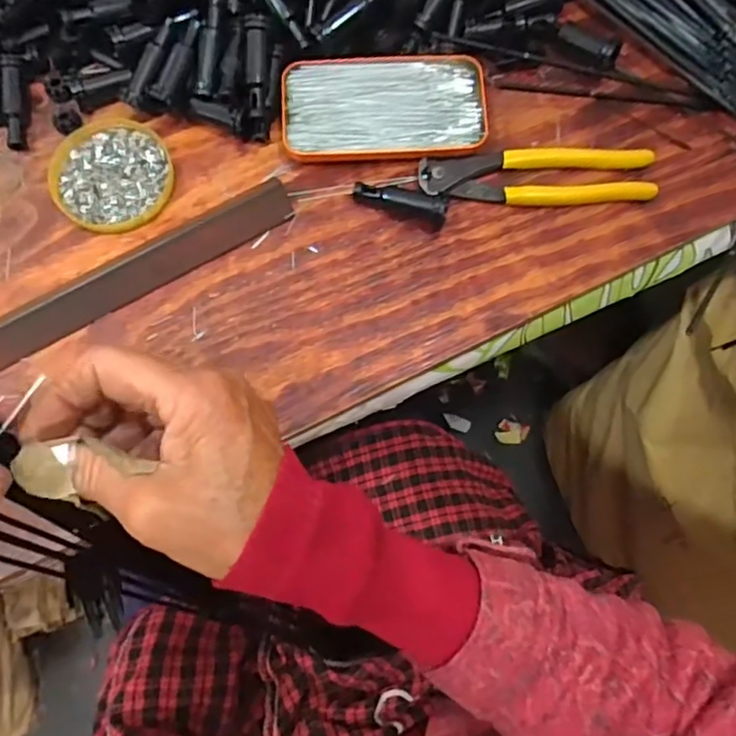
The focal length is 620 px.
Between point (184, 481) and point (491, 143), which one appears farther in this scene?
point (491, 143)

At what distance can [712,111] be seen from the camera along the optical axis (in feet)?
1.537

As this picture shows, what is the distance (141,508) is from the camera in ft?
0.764

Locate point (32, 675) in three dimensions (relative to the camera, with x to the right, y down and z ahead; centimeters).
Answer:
(-56.4, 51.6, 104.6)

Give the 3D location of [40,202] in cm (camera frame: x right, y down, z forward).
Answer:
(-23.4, -11.8, 44.5)

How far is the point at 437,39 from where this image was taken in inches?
18.37

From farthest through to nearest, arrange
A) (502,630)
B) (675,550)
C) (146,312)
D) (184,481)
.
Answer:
(675,550), (146,312), (502,630), (184,481)

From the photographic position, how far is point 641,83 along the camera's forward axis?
47.1 centimetres

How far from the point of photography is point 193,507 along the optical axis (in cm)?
23.3

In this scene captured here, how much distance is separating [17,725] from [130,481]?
3.491ft

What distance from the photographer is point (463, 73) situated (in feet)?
1.510

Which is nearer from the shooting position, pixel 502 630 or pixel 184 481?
pixel 184 481

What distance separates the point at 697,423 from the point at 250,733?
0.580m

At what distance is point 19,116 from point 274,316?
244 millimetres

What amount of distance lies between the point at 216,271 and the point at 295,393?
4.07 inches

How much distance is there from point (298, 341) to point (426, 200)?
13.0cm

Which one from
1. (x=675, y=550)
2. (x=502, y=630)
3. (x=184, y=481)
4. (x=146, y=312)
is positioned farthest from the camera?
(x=675, y=550)

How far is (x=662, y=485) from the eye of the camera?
2.557 ft

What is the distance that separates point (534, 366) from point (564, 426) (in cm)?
14.3

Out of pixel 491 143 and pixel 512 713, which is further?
pixel 491 143

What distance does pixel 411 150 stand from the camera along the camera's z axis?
444 mm

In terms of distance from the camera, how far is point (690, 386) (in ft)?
2.339

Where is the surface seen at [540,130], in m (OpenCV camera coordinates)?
(0.129, -0.177, 0.465)
